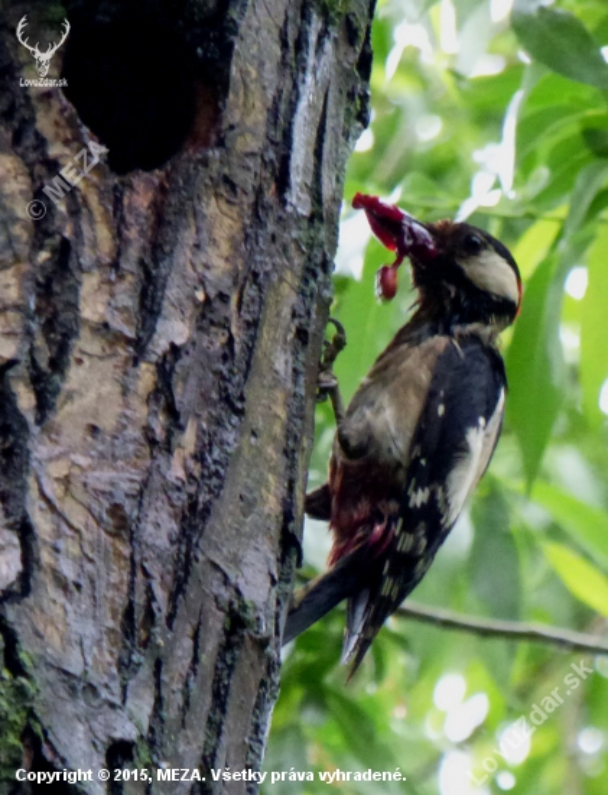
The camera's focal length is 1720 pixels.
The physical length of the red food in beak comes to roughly four centimetres.
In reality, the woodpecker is six centimetres wide.
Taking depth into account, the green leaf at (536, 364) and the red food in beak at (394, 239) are eight centimetres apart.
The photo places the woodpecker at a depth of seventy centimetres.
